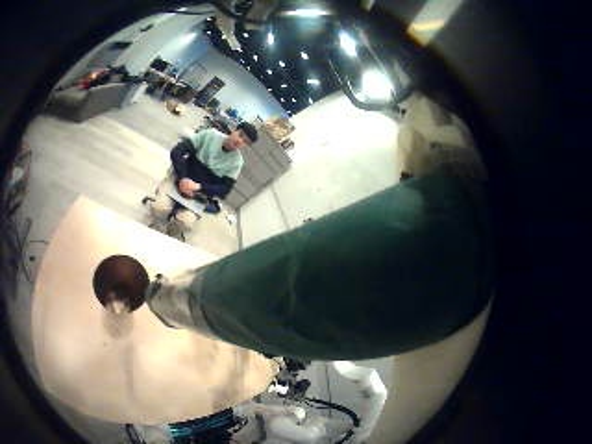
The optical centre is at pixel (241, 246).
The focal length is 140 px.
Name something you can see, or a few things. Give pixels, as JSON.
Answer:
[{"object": "wrapped stem", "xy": [352, 269]}]

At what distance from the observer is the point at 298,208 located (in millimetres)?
1653

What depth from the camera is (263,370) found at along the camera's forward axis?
0.60m

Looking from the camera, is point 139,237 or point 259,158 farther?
point 259,158

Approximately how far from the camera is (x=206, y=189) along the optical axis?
1.03 m

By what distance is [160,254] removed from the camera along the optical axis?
51.6 cm

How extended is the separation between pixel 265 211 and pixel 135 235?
184.8cm

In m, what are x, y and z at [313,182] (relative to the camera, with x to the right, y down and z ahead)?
(0.910, -0.850, 1.609)

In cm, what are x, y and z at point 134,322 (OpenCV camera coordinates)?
(-35.3, 24.5, 33.0)

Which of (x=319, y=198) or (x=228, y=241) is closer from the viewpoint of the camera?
(x=319, y=198)

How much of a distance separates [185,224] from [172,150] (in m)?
0.60

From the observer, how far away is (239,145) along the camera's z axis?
2.971 ft

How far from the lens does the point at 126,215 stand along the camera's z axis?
3.494 feet

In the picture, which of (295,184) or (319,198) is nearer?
(319,198)

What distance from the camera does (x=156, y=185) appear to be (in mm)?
1485

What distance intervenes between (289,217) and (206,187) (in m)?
1.12

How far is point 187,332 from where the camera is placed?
17.90 inches

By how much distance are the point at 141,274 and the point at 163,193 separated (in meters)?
0.86
